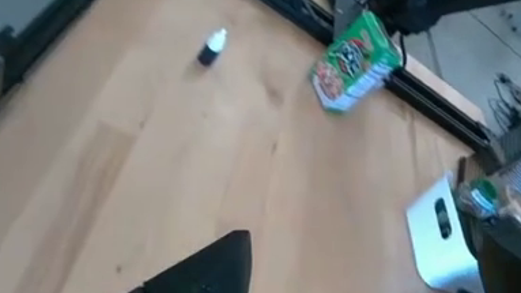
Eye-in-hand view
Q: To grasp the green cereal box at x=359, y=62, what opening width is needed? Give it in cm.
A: Somewhere near 8.8 cm.
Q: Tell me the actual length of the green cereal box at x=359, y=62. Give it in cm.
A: Probably 12.6 cm.
